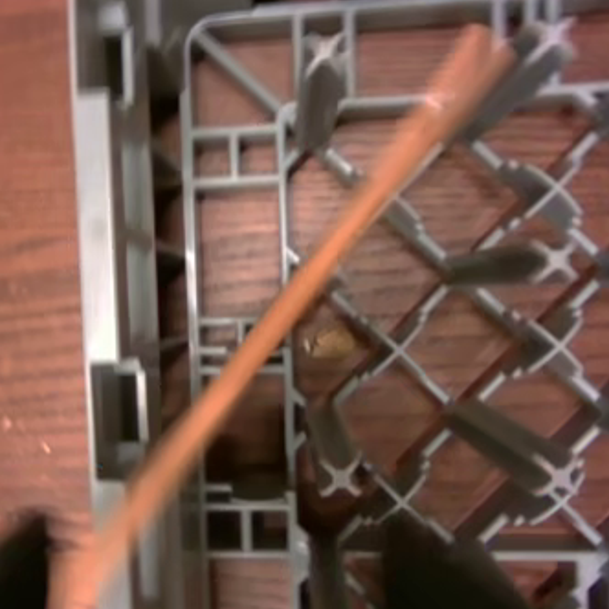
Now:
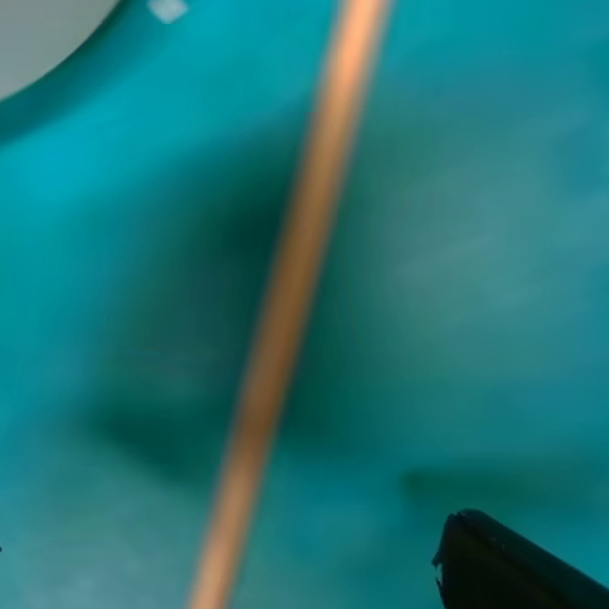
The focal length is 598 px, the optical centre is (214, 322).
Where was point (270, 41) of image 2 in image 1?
out of view
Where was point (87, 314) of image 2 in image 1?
out of view
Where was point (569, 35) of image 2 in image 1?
out of view
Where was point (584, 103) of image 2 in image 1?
out of view
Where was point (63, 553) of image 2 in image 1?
out of view
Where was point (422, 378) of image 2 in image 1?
out of view
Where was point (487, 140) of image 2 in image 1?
out of view
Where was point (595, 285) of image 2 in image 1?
out of view
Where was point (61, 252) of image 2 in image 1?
out of view
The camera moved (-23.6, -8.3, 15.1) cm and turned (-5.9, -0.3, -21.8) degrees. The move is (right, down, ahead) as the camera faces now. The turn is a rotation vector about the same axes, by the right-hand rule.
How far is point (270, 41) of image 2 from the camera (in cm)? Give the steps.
Same point in image 1: out of view, so can't triangulate
Estimated depth ≈ 11.4 cm
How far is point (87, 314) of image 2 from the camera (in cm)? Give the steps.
Same point in image 1: out of view, so can't triangulate
Estimated depth ≈ 12.3 cm
